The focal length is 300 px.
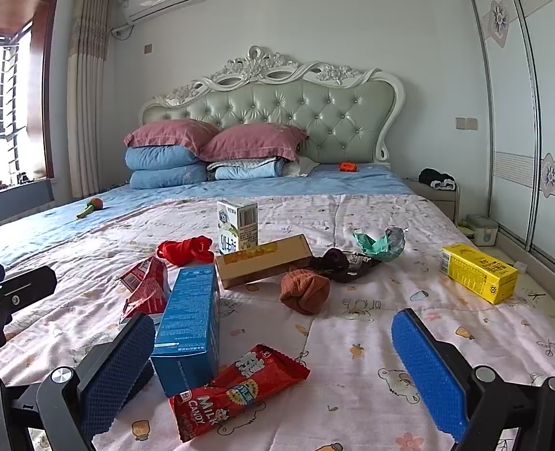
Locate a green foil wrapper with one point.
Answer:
(380, 244)

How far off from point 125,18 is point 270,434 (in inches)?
129.25

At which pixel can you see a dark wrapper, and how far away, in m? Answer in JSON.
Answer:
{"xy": [354, 268], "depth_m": 0.400}

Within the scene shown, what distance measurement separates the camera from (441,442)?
5.26 inches

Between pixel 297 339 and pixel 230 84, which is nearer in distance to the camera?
pixel 297 339

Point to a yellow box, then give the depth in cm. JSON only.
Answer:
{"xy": [479, 272], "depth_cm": 31.6}

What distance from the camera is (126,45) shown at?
89.52 inches

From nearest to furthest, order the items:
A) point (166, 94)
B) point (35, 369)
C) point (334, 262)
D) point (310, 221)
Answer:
point (35, 369)
point (334, 262)
point (310, 221)
point (166, 94)

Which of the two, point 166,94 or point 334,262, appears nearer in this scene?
point 334,262

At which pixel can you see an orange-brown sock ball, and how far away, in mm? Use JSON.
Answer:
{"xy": [305, 289], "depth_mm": 320}

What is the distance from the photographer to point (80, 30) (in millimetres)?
1696

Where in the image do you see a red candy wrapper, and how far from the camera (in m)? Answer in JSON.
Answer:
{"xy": [238, 391], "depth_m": 0.182}

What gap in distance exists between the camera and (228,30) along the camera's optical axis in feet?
6.738

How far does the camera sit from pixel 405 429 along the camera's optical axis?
0.153 m

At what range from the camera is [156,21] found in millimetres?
2161

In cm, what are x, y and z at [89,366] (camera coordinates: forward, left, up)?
(6.8, 5.6, -4.2)

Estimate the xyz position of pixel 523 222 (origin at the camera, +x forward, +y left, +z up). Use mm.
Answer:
(1425, -1590, 26)

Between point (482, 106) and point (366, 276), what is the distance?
7.327ft

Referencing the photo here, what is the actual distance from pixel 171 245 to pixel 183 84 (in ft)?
7.359

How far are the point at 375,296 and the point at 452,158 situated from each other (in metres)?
2.101

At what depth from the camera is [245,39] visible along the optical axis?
204.7cm

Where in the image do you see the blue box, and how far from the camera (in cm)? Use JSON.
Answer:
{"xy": [190, 323], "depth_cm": 23.2}

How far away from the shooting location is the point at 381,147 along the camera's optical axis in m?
1.958
